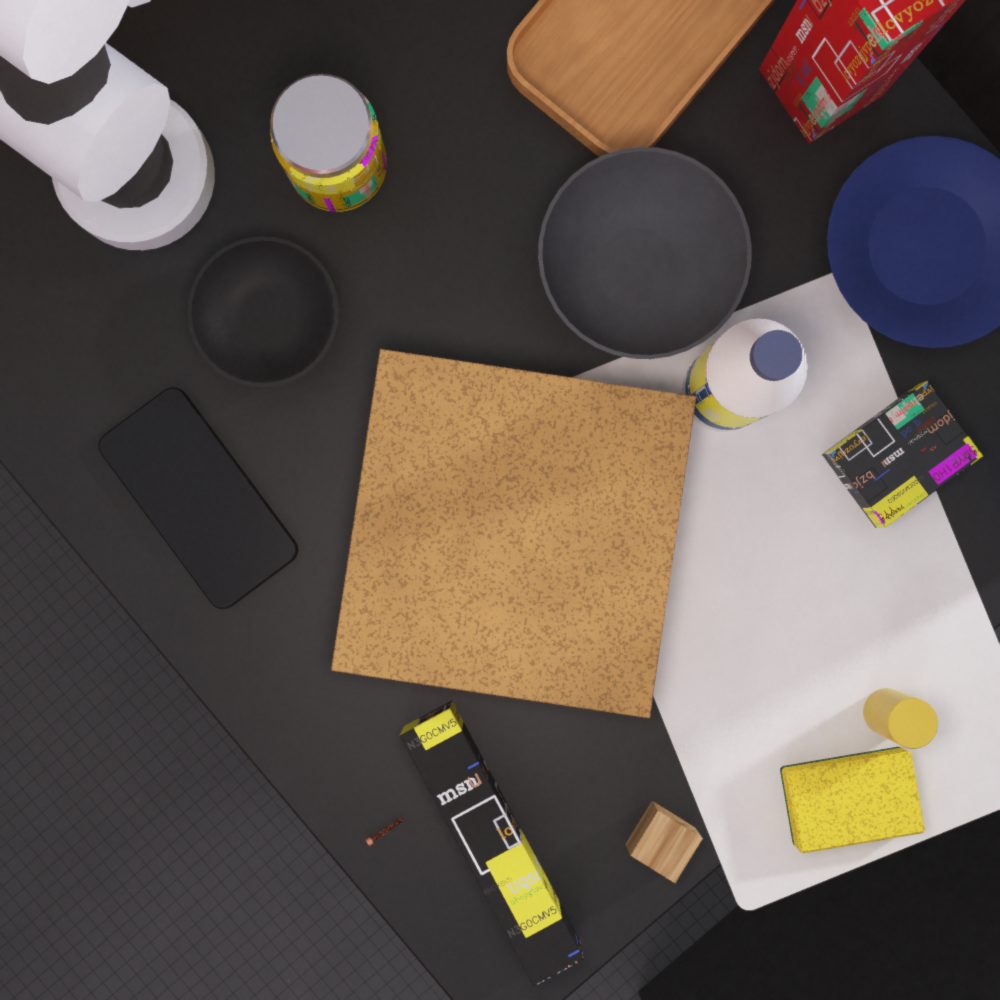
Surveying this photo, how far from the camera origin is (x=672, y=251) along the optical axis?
100.8 cm

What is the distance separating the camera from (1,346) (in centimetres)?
100.9

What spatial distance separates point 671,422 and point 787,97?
0.271 meters

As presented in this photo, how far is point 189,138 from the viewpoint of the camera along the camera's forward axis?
978mm

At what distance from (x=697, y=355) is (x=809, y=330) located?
87 millimetres

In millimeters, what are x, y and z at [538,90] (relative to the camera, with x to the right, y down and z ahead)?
(29, -310, 1012)

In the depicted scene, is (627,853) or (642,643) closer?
(642,643)

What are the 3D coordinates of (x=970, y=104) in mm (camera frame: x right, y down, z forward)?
(460, -387, 1308)

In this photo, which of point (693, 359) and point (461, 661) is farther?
point (693, 359)

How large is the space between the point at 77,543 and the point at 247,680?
0.538ft

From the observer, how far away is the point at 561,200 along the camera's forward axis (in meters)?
0.962

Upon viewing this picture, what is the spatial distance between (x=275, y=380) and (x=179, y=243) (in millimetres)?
134

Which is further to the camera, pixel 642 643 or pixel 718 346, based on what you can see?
pixel 642 643

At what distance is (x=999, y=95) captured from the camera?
125.4 cm

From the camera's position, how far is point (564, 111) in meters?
1.012

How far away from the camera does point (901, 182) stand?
3.300 ft

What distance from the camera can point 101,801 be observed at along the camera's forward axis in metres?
1.876

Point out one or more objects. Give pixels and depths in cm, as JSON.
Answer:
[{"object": "phone", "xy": [198, 498], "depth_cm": 99.7}, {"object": "sponge", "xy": [852, 799], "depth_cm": 97.3}]
